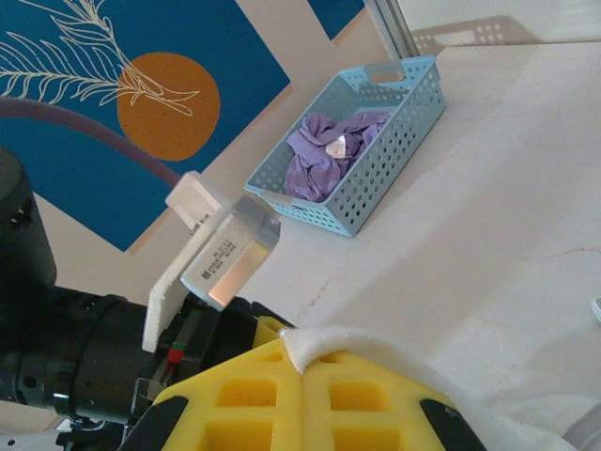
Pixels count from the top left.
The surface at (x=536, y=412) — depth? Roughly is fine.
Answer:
~274 mm
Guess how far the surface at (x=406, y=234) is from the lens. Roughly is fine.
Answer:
~464 mm
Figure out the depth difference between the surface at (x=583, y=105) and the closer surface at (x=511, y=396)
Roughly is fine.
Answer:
~133 mm
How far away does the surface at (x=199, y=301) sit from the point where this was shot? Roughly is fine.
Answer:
~195 mm
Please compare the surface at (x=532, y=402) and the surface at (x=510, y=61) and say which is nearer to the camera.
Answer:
The surface at (x=532, y=402)
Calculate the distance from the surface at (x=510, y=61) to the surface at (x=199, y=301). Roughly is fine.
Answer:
~593 mm
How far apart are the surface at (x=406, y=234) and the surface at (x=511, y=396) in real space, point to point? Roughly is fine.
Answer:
~213 mm
